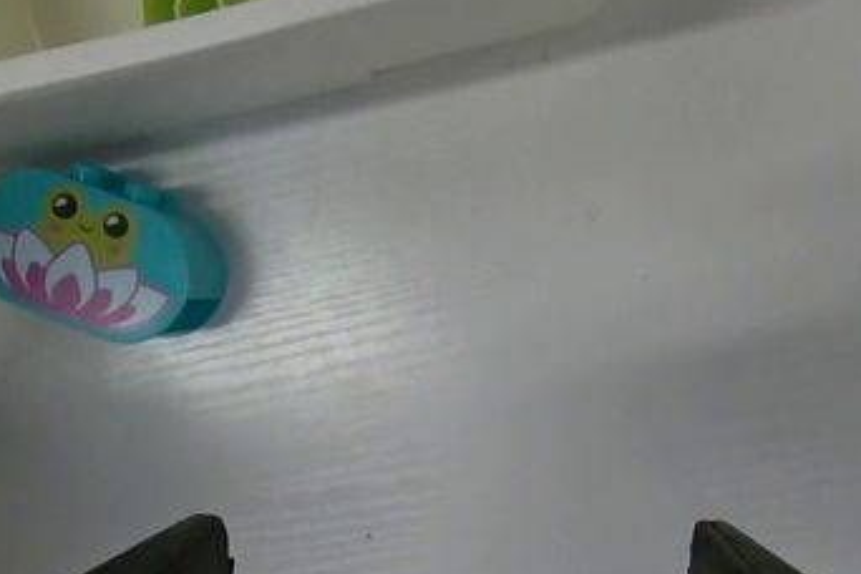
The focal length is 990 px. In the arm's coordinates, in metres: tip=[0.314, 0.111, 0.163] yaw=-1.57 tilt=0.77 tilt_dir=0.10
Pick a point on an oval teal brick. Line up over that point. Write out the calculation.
Oval teal brick: at (99, 253)
Where the gripper would land: (524, 428)
Offset right in the picture ≈ -0.113 m
Offset up in the picture ≈ 0.050 m
Picture right, in the arm's axes = (cos(yaw), sin(yaw)) = (cos(-1.57), sin(-1.57)) = (0.001, -1.000)
Picture up, in the arm's axes = (-sin(yaw), cos(yaw)) = (1.000, 0.001)
Move = offset right · picture right + offset up · picture up = -0.113 · (0.001, -1.000) + 0.050 · (1.000, 0.001) = (0.050, 0.113) m
Goal = tip + move = (0.314, 0.111) + (0.050, 0.113) = (0.364, 0.224) m
Distance to move = √(0.050² + 0.113²) = 0.124 m
Lined up before moving (within 0.02 m)? 0.124 ≥ 0.02, so no
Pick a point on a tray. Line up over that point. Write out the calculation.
Tray: at (295, 33)
Where the gripper would land: (524, 428)
Offset right in the picture ≈ -0.042 m
Offset up in the picture ≈ 0.092 m
Picture right, in the arm's axes = (cos(yaw), sin(yaw)) = (cos(-1.57), sin(-1.57)) = (0.001, -1.000)
Picture up, in the arm's axes = (-sin(yaw), cos(yaw)) = (1.000, 0.001)
Move = offset right · picture right + offset up · picture up = -0.042 · (0.001, -1.000) + 0.092 · (1.000, 0.001) = (0.092, 0.042) m
Goal = tip + move = (0.314, 0.111) + (0.092, 0.042) = (0.406, 0.153) m
Distance to move = √(0.092² + 0.042²) = 0.101 m
Lined up before moving (within 0.02 m)? 0.101 ≥ 0.02, so no
